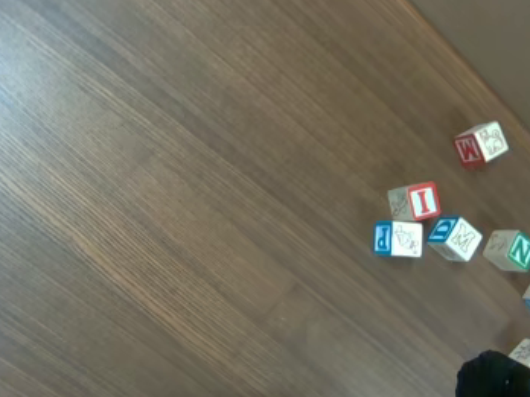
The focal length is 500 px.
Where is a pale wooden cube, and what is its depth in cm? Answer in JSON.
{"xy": [512, 248], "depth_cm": 46.1}
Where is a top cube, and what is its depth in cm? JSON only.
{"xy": [482, 143], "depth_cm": 46.0}
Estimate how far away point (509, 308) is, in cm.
49.1
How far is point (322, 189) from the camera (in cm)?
44.5
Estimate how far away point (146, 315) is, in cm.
39.6
